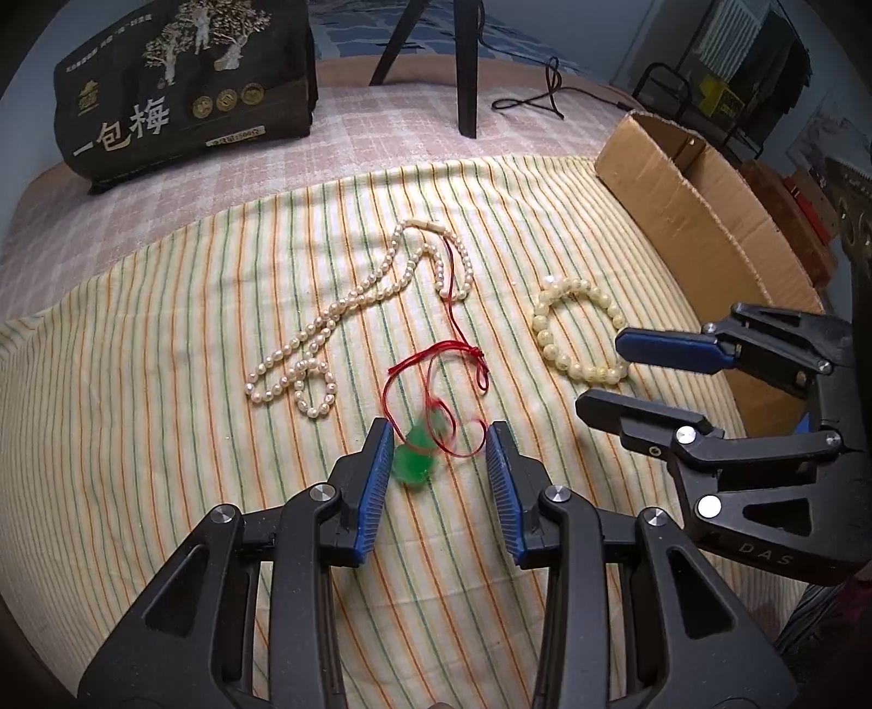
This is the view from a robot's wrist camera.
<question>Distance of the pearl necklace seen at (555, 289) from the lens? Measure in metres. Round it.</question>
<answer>Close to 0.16 metres.</answer>
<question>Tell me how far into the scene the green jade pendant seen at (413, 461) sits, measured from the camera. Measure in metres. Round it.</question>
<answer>Maybe 0.12 metres.</answer>
